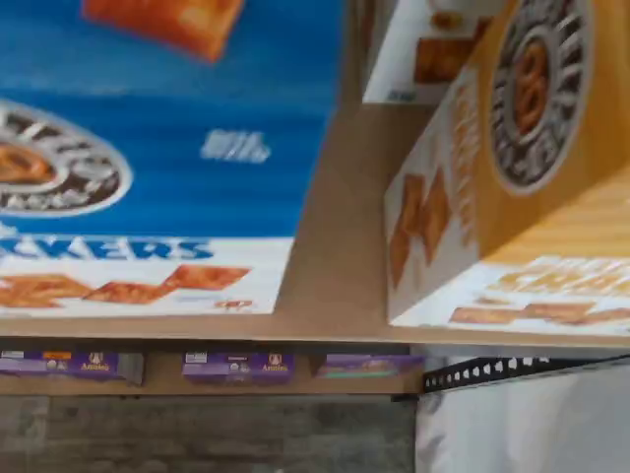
**Given 200 cm, is pixel x=373, y=444 nearer the camera than that? Return a boolean.**
True

**Given 10 cm, is pixel x=472, y=85 nearer the camera than that? Return a boolean.**
False

**Given 30 cm, is pixel x=64, y=200 nearer the camera than that? Return a boolean.**
True

**Given 6 cm, is pixel x=201, y=148 nearer the camera than that? Return a boolean.**
False

**Given 60 cm, is pixel x=486, y=343 nearer the camera than that? Return a boolean.**
True

